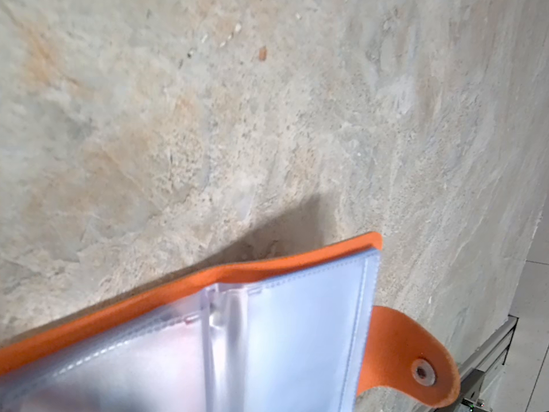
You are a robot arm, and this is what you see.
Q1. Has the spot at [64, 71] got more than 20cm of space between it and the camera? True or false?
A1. False

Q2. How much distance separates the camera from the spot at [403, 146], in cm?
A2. 22.5

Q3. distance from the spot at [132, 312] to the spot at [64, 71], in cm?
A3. 5.3

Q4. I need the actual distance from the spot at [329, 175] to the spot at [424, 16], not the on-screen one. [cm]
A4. 8.9

